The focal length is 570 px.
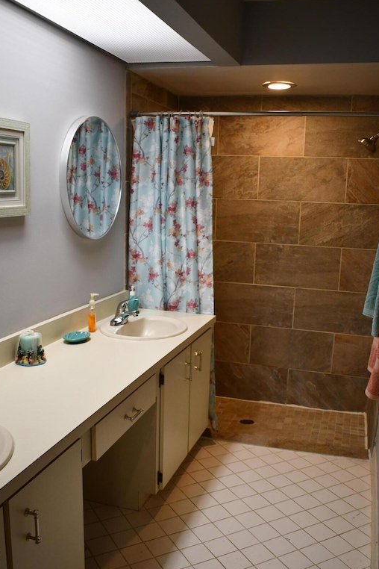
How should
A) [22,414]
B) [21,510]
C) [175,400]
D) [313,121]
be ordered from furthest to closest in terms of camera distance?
[313,121] > [175,400] > [22,414] > [21,510]

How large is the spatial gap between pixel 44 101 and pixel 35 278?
2.39 ft

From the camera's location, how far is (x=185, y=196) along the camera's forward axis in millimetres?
3129

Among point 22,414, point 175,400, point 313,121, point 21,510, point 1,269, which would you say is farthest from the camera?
point 313,121

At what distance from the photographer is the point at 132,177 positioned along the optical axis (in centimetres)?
317

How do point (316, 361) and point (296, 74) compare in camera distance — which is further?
point (316, 361)

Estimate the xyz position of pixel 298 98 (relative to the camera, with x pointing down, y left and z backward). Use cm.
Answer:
(-118, -70, -367)

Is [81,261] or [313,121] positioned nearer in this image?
[81,261]

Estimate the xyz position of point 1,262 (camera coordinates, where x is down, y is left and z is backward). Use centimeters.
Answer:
(-8, 71, -216)

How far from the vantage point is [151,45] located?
2.63m

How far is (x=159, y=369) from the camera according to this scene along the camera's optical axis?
237 cm

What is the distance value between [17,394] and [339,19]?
86.3 inches

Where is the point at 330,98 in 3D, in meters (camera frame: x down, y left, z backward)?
(-1.16, -0.89, -3.61)

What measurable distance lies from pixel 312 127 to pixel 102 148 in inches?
58.4

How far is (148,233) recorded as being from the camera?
320cm

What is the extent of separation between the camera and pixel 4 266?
85.8 inches

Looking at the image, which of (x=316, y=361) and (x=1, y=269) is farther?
(x=316, y=361)

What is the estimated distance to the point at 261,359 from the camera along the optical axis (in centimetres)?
395

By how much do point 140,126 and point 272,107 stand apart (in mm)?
1056

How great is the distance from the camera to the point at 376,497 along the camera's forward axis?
260 cm

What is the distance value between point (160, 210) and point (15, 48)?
121 centimetres

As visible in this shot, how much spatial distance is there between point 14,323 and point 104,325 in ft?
2.15

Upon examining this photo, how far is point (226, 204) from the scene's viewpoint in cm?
387
